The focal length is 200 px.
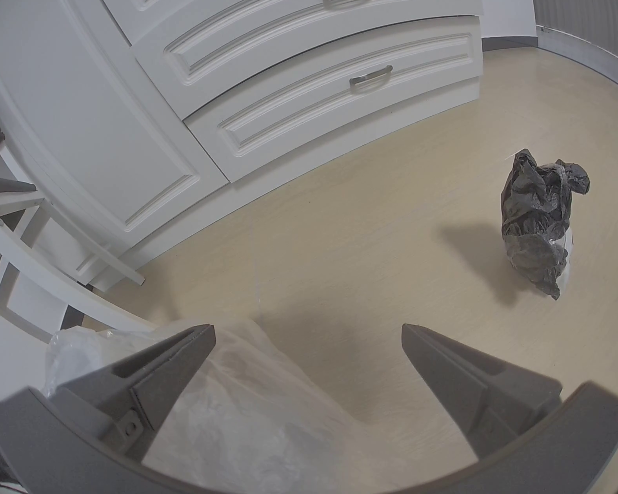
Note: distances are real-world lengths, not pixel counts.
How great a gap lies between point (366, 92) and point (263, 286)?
1.513 feet

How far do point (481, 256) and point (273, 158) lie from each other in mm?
441

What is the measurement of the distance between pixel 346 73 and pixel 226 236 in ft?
1.515

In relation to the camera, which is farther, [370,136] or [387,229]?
[370,136]

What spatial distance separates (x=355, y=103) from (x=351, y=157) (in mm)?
129

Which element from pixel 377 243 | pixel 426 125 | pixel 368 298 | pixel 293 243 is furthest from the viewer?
pixel 426 125

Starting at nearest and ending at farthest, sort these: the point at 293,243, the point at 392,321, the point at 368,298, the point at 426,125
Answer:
1. the point at 392,321
2. the point at 368,298
3. the point at 293,243
4. the point at 426,125

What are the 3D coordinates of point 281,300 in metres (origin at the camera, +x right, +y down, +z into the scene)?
(-0.045, 0.088, 0.330)

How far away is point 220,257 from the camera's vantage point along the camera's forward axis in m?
0.446

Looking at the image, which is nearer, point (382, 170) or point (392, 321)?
point (392, 321)

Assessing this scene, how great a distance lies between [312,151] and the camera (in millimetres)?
459

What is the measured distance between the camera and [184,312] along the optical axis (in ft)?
1.292

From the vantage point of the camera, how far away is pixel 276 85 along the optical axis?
31.9 cm

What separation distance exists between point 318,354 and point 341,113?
1.522 feet

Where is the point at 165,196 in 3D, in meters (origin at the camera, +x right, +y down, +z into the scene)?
(-0.357, -0.119, 0.429)

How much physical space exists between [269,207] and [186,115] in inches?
10.74

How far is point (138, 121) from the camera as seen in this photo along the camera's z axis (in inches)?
11.13

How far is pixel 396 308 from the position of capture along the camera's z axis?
25.6 centimetres

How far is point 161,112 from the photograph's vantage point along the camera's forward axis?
11.34 inches

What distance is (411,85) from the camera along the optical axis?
36.5 centimetres

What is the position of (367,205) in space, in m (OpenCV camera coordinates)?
(0.110, -0.077, 0.369)

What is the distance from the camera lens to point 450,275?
0.247 meters

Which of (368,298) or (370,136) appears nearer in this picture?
(368,298)
